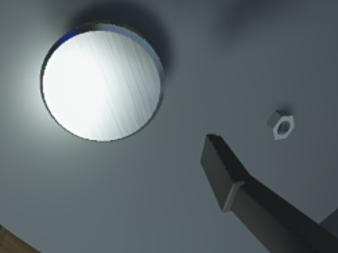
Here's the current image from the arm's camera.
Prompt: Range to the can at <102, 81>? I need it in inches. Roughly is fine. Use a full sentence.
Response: The distance between the lens and the can at <102, 81> is 6 in.

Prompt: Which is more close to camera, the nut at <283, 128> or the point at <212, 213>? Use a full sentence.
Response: Measured from the camera, the closer of the nut at <283, 128> and the point at <212, 213> is the nut at <283, 128>.

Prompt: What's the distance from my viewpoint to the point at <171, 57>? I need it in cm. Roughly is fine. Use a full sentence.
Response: The point at <171, 57> sits 18 cm from the camera.

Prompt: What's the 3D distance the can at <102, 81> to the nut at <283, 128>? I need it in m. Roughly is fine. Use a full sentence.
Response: A string stretched from the can at <102, 81> to the nut at <283, 128> would measure 0.19 m.

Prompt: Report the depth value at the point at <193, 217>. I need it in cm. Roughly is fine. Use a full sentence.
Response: From where the picture was taken, the point at <193, 217> is about 29 cm away.

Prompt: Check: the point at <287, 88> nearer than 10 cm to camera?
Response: no

